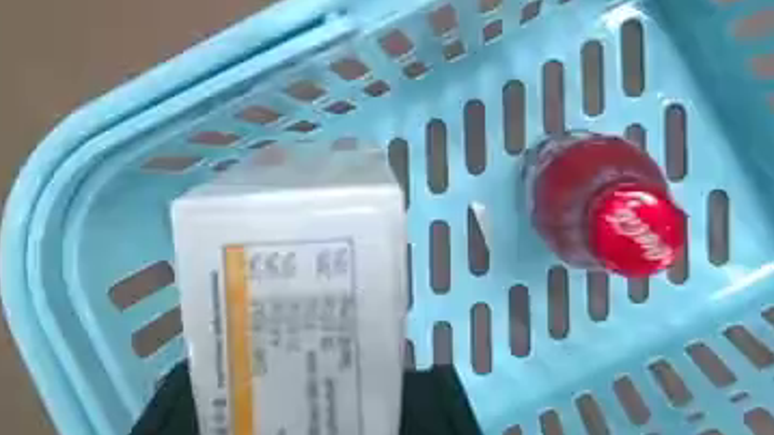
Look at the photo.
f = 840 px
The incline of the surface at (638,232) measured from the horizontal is 6°.
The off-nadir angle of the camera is 9°.
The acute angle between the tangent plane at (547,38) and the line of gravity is 86°.
